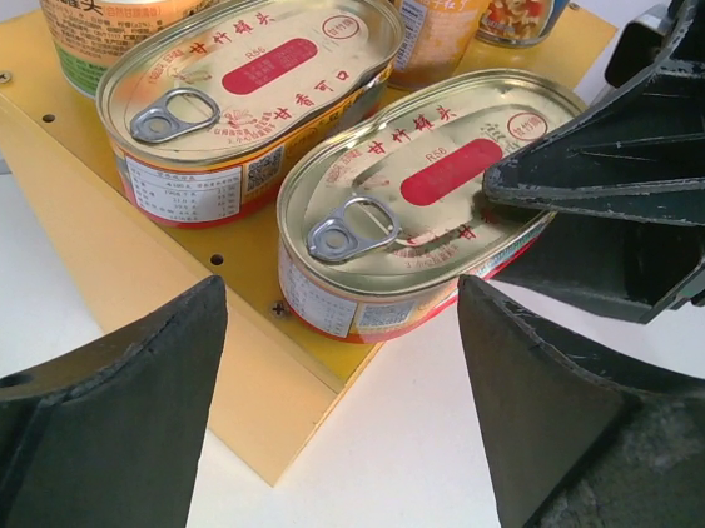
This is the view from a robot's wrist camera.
(1) How much left-right adjustment before the fingers are lined up with the tin @ 385,214?
Solution: right: 1.5 cm
(2) Sideways move to line up with the small can @ 217,103, please.
Solution: left: 4.7 cm
(3) How far forward of the tool tip is the small can @ 217,103, along the tool axis?
Solution: about 7.4 cm
